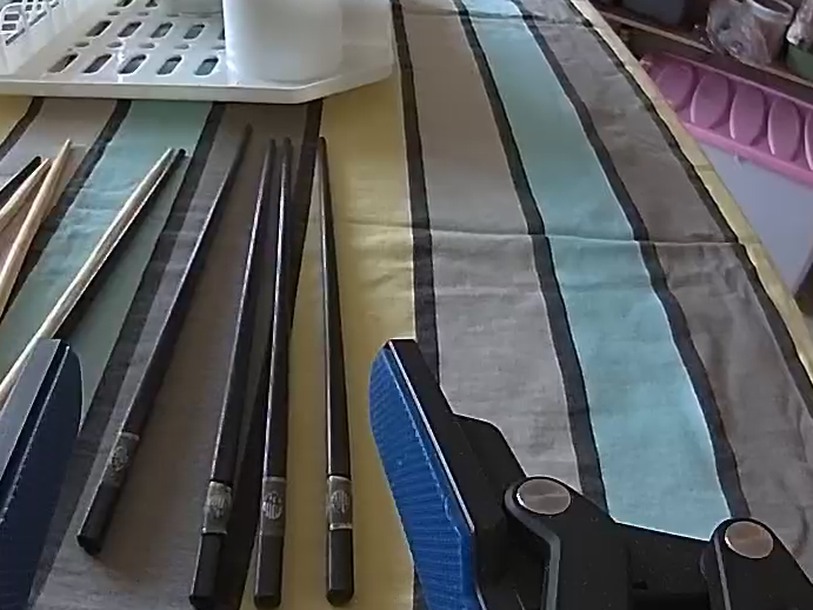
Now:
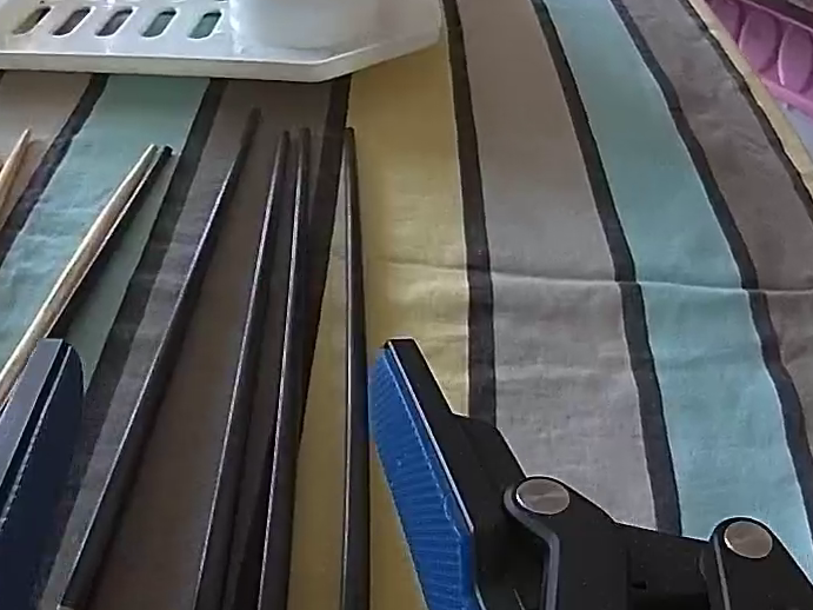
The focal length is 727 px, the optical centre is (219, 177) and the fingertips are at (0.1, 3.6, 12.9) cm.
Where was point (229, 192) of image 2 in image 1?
[229, 182]
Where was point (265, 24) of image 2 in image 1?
[255, 62]
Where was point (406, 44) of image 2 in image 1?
[366, 76]
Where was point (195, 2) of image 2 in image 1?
[196, 51]
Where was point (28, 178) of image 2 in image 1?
[73, 172]
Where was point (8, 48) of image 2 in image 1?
[48, 80]
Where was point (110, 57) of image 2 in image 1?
[131, 86]
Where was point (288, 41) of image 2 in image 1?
[273, 75]
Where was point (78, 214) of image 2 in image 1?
[114, 195]
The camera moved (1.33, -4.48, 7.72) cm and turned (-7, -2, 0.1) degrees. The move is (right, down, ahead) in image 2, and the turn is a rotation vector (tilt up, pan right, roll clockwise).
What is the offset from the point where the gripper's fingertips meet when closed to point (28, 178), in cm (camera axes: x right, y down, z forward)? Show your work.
Match in image 1: (73, 172)
Lens distortion: small
Without the rotation = (73, 172) rotated by (7, 2, -0.1) degrees = (98, 83)
Shift in y = 83 − 178 = -95 px
Pixels from centre = 83 − 177 = -94 px
Depth = (focal length × move down − pixels from centre × move ahead) / shift = (727 × (-4.48) − (-94) × 7.72) / (-95) = (-3256.96 − (-725.68)) / (-95) = -2531.28 / (-95) = 26.6 cm
Right of the camera = (x − centre x) × depth / focal length = (28 − 219) × 26.6 / 727 = -7.0 cm
Down from the camera = (y − centre y) × depth / focal length = (178 − 177) × 26.6 / 727 = 0.0 cm
From the fingertips = (right, down, depth) − fingertips = (-7.0, 0.0, 26.6) − (0.1, 3.6, 12.9) = (-7.1, -3.6, 13.7) cm
Between the fingers? no
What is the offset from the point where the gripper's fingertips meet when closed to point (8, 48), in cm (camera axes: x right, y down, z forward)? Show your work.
Match in image 1: (48, 80)
Lens distortion: small
Without the rotation = (48, 80) rotated by (7, 2, -0.1) degrees = (71, -11)
Shift in x = 71 − 8 = 63 px
Pixels from centre = 71 − 219 = -148 px
Depth = (focal length × move right − pixels from centre × move ahead) / shift = (727 × 1.33 − (-148) × 7.72) / 63 = (966.91 − (-1142.56)) / 63 = 2109.47 / 63 = 33.5 cm
Right of the camera ≈ -10.1 cm
Down from the camera ≈ -6.2 cm
From the fingertips = (right, down, depth) − fingertips = (-10.1, -6.2, 33.5) − (0.1, 3.6, 12.9) = (-10.2, -9.8, 20.6) cm
Between the fingers? no
